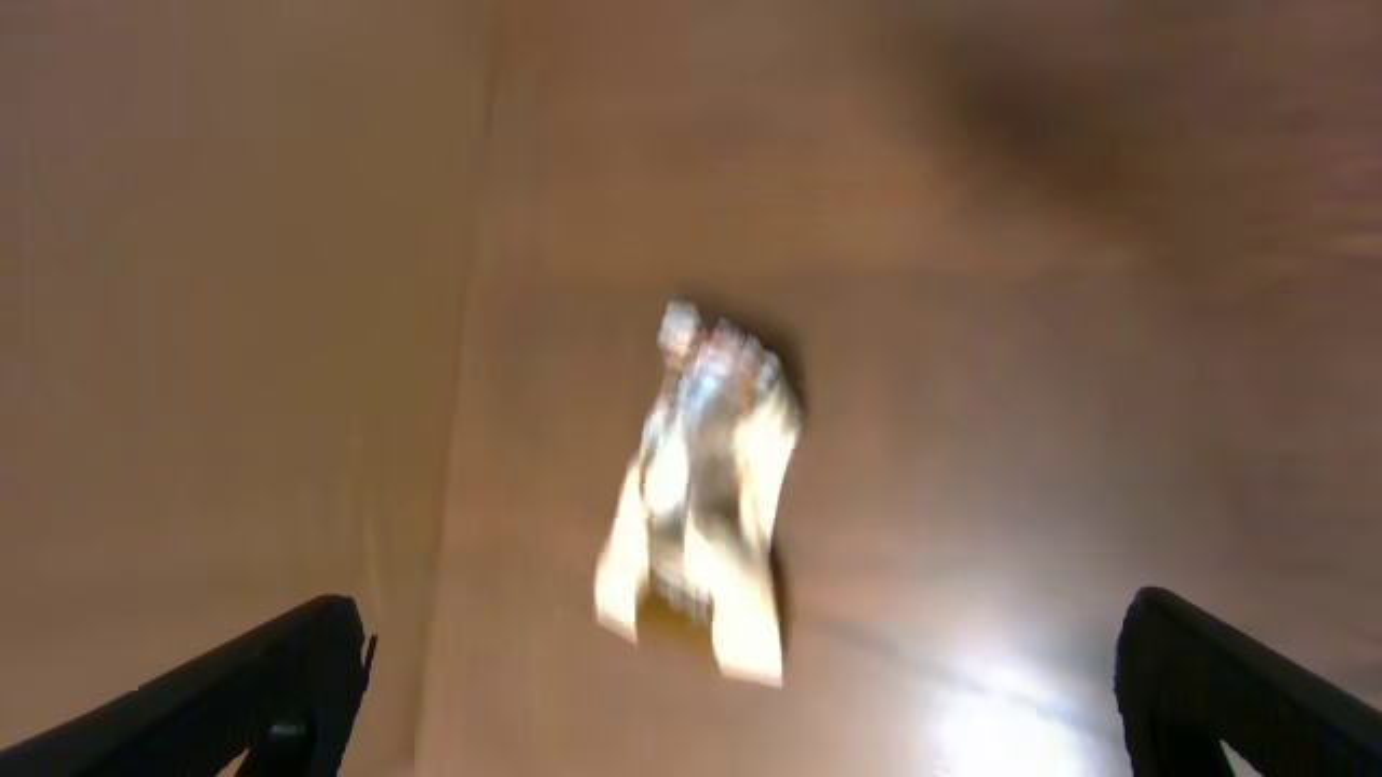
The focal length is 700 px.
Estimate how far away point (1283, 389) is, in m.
0.359
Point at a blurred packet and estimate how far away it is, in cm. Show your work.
Position in the image: (702, 508)
Endpoints: (690, 620), (763, 346)
Size in the image = sqrt((763 - 690)^2 + (620 - 346)^2) = 284 px
True size ≈ 18.7 cm
Depth = focal length * true size / size in the image = 700 * 18.7 / 284 = 46.1 cm
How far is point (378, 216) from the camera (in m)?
0.557
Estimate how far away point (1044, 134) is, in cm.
41.9
